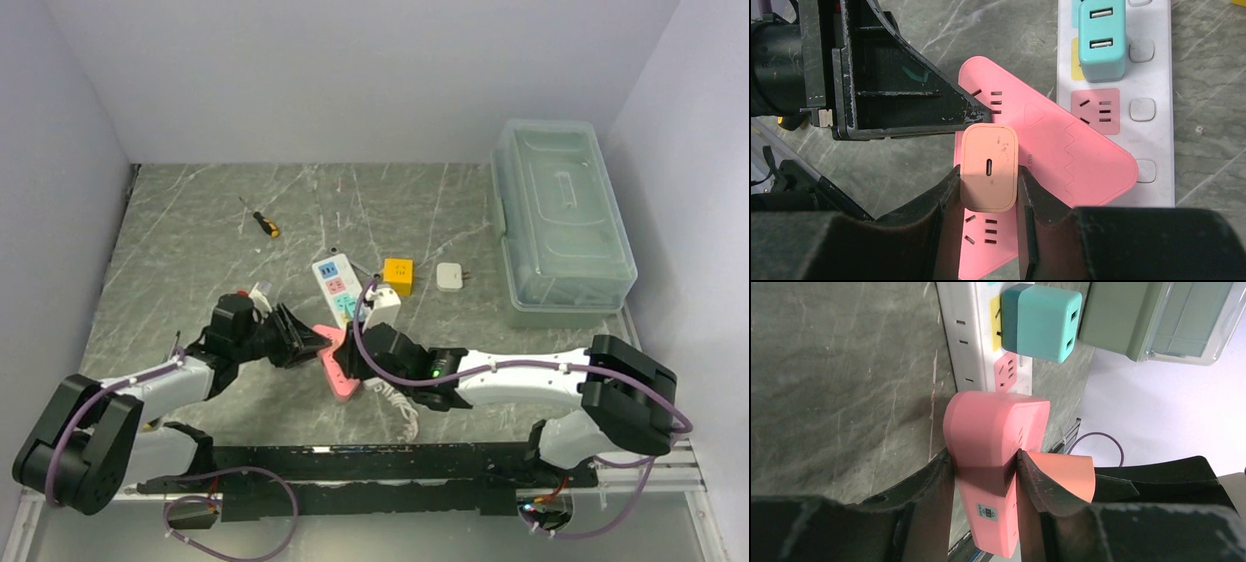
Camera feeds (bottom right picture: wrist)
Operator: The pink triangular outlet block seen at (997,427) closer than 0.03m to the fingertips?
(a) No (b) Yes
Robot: (a) No
